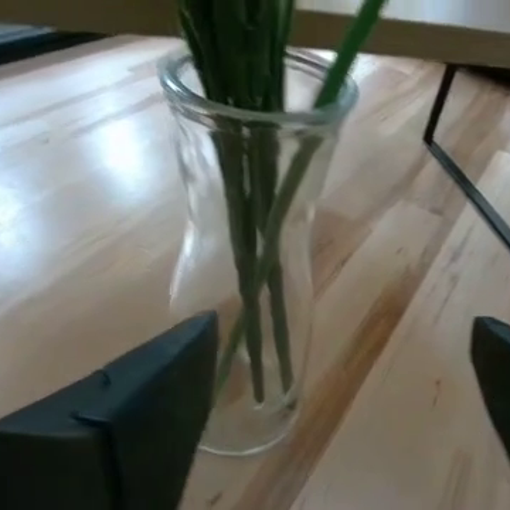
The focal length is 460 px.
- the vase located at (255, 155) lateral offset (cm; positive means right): -2
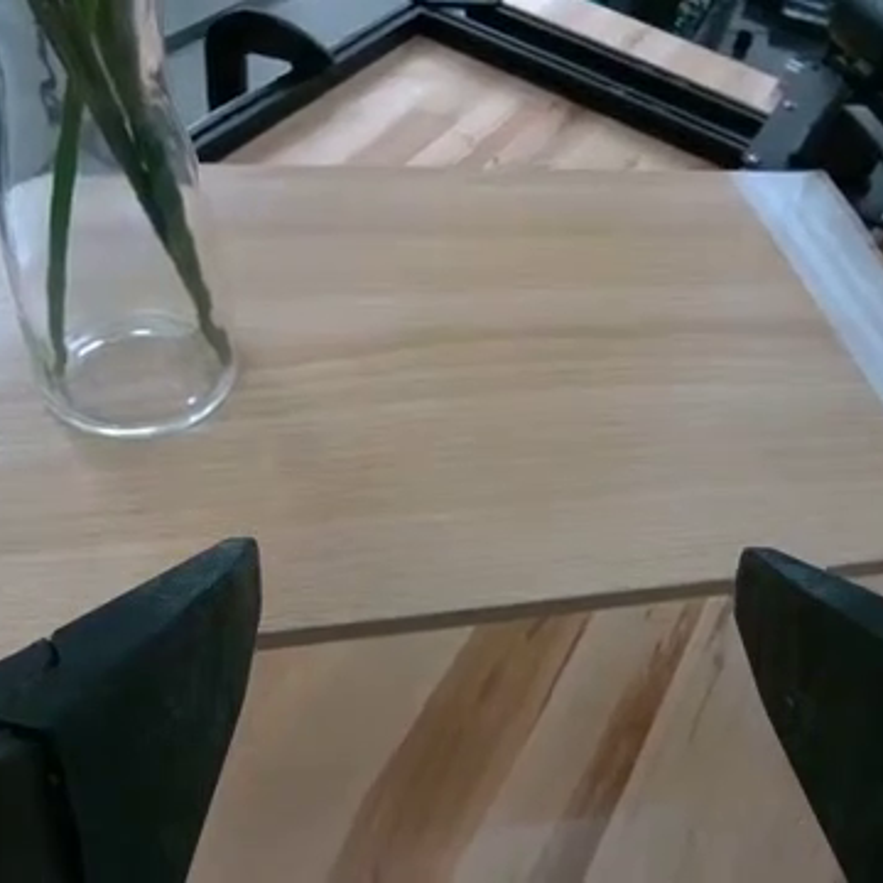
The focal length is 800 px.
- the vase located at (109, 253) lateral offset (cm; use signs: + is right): -9
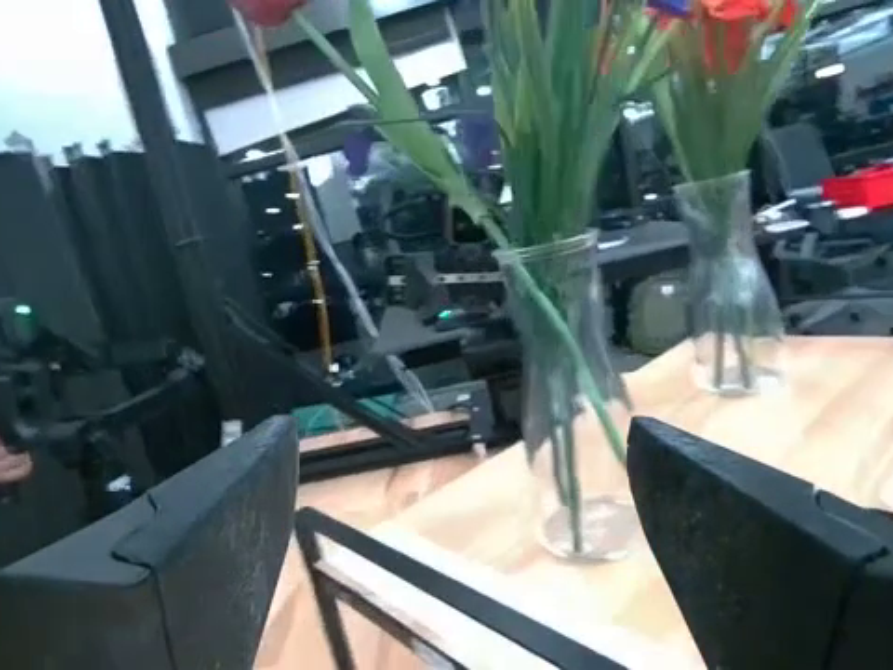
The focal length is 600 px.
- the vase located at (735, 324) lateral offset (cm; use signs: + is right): 20
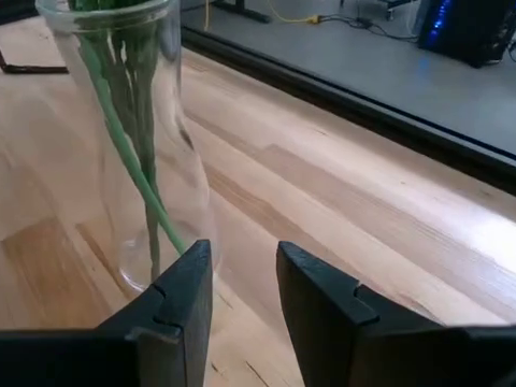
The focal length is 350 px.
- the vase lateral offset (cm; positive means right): -4
